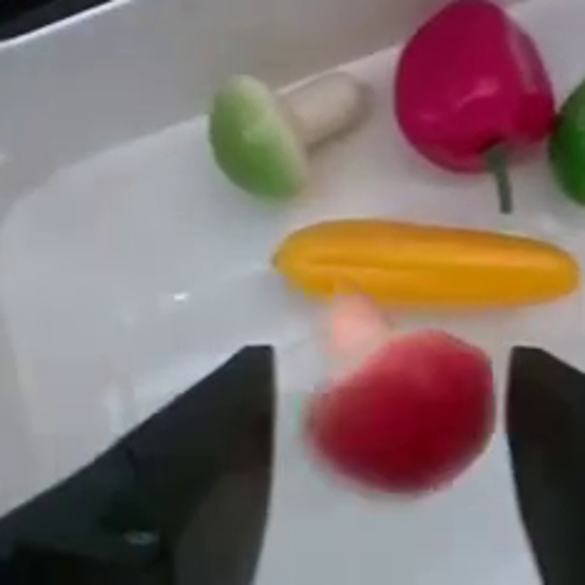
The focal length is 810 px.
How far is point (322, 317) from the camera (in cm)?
18.6
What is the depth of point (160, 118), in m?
0.192
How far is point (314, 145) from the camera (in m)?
0.184
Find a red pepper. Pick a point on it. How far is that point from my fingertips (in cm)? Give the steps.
Where the fingertips would meet: at (375, 392), depth ≈ 11.0 cm
Red pepper: at (474, 90), depth ≈ 16.3 cm
Forward = object depth - fingertip depth = 16.3 - 11.0 = 5.3 cm
Right of the fingertips ≈ 2.5 cm
Down from the fingertips ≈ -5.2 cm
Straight-line distance = √(forward² + right² + down²) = √(5.3² + 2.5² + (-5.2)²) = 7.8 cm
